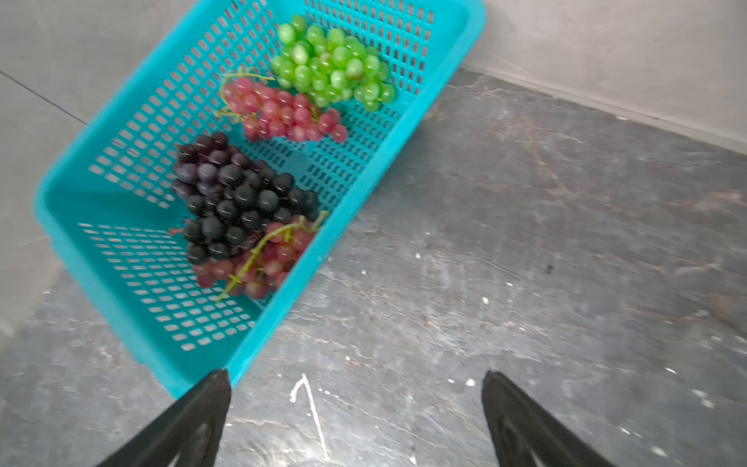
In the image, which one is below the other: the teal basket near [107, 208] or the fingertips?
The fingertips.
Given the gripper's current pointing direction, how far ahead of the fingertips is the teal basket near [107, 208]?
7.1in.
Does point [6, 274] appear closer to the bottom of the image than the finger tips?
No.
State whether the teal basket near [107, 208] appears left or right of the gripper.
Left.
